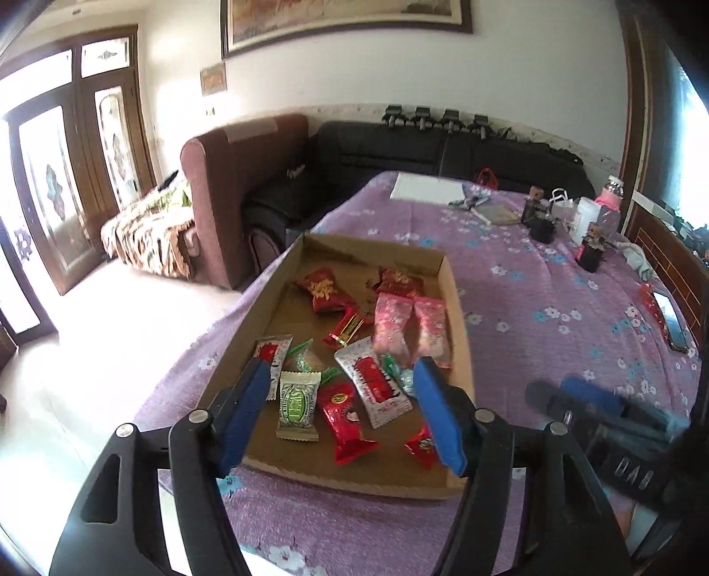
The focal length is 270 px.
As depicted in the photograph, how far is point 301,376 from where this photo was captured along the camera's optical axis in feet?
0.724

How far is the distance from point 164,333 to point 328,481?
148.9 cm

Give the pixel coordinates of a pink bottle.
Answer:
(612, 195)

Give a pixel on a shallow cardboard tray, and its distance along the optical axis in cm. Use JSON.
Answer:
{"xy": [457, 310], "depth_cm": 27.3}

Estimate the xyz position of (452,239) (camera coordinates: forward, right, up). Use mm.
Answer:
(453, 196, 91)

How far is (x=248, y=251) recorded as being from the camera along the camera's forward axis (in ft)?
5.009

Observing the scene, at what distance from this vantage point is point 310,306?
314 mm

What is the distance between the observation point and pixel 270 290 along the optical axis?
0.298 metres

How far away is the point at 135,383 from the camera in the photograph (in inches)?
39.39

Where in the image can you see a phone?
[671,324]

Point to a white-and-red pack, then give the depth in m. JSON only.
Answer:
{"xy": [375, 381], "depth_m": 0.220}

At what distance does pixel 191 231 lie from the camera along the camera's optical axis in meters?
1.356

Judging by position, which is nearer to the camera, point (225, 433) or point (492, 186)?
point (225, 433)

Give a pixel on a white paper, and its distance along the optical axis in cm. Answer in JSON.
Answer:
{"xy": [428, 188], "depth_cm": 65.5}

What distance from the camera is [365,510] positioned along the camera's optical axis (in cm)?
14.7

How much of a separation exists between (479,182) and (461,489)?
4.371 ft

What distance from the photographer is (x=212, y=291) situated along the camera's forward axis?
1.537 m

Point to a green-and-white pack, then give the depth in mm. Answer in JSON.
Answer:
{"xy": [298, 399], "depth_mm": 203}

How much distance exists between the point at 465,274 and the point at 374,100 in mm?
1660

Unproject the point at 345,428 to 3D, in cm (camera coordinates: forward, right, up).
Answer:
(18.6, 0.3, -10.3)

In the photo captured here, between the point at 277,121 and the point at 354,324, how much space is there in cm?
161.6

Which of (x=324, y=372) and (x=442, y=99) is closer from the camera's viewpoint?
(x=324, y=372)

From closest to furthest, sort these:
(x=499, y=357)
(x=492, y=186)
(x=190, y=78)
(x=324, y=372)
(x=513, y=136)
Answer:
(x=324, y=372)
(x=499, y=357)
(x=492, y=186)
(x=513, y=136)
(x=190, y=78)
